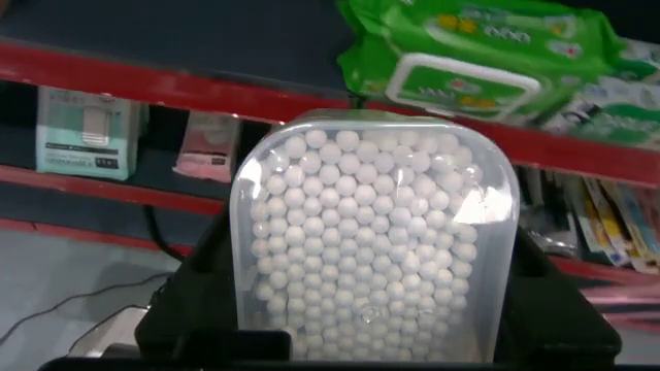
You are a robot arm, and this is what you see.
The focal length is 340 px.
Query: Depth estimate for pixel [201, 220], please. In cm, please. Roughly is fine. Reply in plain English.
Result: The depth of pixel [201, 220] is 111 cm.
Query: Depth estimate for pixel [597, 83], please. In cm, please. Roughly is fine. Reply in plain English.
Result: The depth of pixel [597, 83] is 32 cm.
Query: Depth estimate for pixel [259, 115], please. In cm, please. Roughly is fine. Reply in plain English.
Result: The depth of pixel [259, 115] is 38 cm.
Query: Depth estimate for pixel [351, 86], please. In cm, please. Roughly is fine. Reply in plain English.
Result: The depth of pixel [351, 86] is 35 cm.
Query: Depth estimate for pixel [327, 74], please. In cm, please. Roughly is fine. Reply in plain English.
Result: The depth of pixel [327, 74] is 36 cm.
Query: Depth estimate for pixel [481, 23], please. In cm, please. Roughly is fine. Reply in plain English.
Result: The depth of pixel [481, 23] is 26 cm.
